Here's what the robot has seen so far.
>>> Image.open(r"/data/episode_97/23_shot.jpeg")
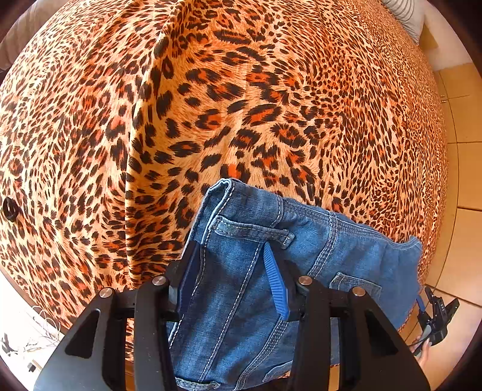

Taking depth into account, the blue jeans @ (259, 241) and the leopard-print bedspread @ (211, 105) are 102 mm apart.
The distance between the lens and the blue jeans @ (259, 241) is 105 mm.
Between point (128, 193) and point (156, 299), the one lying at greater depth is point (128, 193).
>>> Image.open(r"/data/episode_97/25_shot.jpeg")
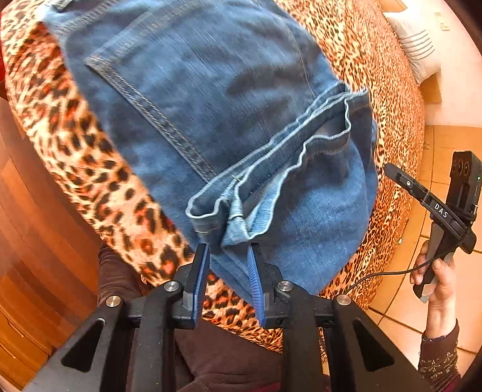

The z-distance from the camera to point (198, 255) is 101 mm.
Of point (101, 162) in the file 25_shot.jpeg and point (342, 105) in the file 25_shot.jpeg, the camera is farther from point (342, 105) in the file 25_shot.jpeg.
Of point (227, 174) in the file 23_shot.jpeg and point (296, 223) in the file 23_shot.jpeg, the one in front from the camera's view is point (296, 223) in the file 23_shot.jpeg.
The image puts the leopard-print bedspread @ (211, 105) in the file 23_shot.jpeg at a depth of 126 mm.
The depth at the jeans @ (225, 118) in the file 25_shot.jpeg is 125 mm.
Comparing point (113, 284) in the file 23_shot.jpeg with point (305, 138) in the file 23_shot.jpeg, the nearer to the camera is point (113, 284) in the file 23_shot.jpeg.
